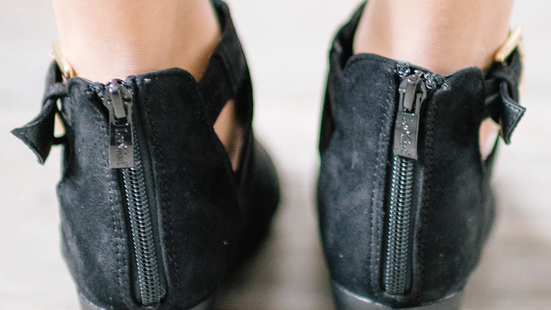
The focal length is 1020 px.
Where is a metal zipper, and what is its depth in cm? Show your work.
Position in the image: (134, 191)
Edge pixels: (113, 81), (153, 304)
Apparent size = √((153 − 113)² + (304 − 81)²) = 227 px
True size ≈ 9.3 cm
Depth = focal length × true size / apparent size = 1020 × 9.3 / 227 = 41.8 cm
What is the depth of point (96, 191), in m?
0.42
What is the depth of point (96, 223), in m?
0.43
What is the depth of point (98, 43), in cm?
41.7
